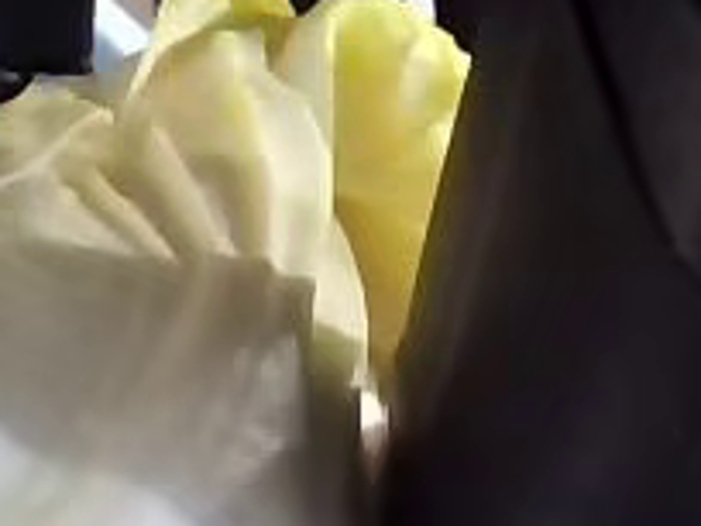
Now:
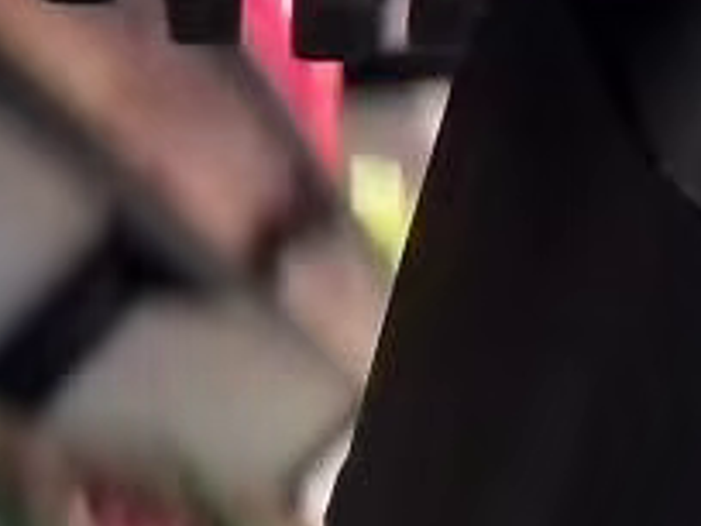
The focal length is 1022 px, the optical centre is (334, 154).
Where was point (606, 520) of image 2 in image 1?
on the gripper
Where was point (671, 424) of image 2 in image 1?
on the gripper
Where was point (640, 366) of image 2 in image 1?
on the gripper
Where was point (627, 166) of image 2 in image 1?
on the gripper
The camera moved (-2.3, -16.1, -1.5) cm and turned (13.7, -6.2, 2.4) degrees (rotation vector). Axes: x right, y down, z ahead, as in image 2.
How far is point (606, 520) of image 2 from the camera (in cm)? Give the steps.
In image 1: it moves with the camera, so can't triangulate
Estimated depth: about 5.6 cm
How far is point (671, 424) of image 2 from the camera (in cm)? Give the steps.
In image 1: it moves with the camera, so can't triangulate
Estimated depth: about 5.3 cm
